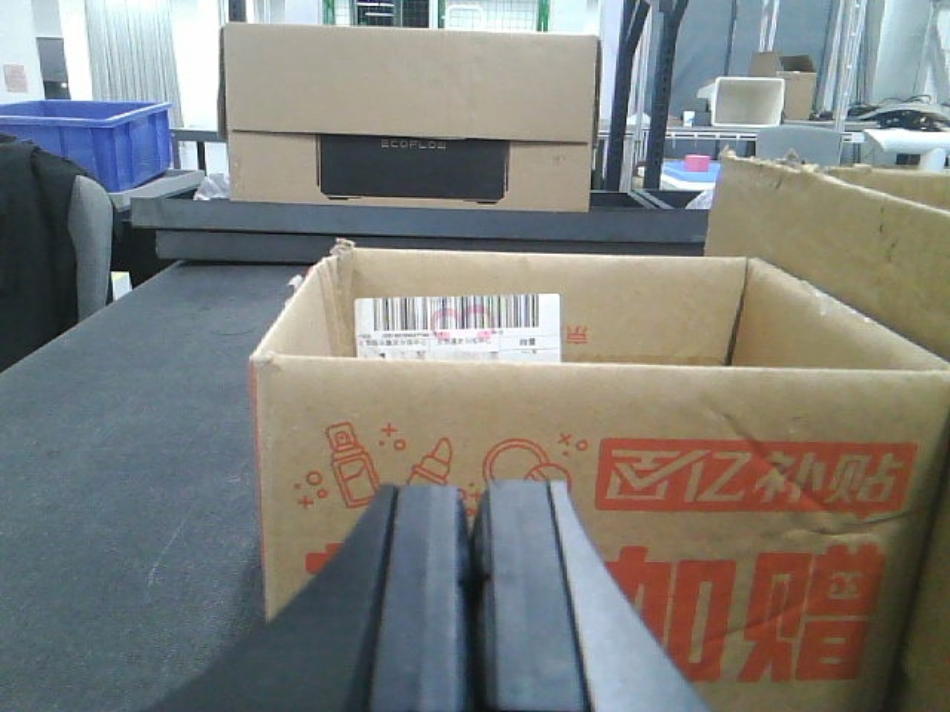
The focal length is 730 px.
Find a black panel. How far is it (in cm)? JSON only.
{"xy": [413, 171], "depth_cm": 93.9}
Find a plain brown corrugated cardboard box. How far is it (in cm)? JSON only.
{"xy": [831, 239], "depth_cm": 33.2}
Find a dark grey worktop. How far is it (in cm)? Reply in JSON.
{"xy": [135, 447], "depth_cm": 48.9}
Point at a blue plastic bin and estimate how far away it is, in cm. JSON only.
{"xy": [89, 134], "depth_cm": 143.8}
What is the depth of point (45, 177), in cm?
105.6
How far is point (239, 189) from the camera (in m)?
0.938
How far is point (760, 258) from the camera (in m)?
0.398
